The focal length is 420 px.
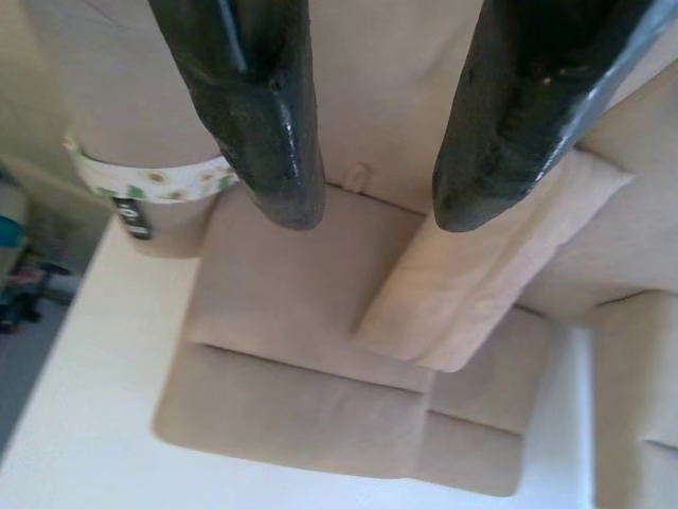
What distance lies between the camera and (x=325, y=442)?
89.7 centimetres

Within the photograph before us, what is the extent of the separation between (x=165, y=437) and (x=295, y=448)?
26.4cm

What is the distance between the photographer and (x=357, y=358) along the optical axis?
3.075 ft

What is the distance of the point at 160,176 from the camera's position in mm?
724

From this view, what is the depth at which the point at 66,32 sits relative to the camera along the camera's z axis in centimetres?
45.5

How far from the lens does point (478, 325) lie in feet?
2.800

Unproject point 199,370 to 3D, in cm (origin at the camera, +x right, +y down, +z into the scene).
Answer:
(-28.6, 22.2, 87.7)

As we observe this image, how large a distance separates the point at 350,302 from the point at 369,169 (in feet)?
0.936

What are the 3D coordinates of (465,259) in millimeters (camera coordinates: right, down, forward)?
(230, -6, 778)

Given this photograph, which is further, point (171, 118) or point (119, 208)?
point (119, 208)

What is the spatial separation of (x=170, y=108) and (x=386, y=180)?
17.93 inches

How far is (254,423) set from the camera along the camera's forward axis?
0.876 metres

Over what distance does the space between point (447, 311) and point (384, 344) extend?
14.8cm

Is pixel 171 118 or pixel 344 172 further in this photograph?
pixel 344 172

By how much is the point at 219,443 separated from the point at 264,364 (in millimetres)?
179

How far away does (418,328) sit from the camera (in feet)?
2.766

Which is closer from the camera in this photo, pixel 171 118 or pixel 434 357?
pixel 171 118

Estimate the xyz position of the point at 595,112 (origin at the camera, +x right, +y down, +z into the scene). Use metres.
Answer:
(0.036, -0.021, 0.060)

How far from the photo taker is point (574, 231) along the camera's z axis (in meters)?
0.773

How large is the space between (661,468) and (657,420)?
0.365 ft

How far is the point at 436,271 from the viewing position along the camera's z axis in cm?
80.0
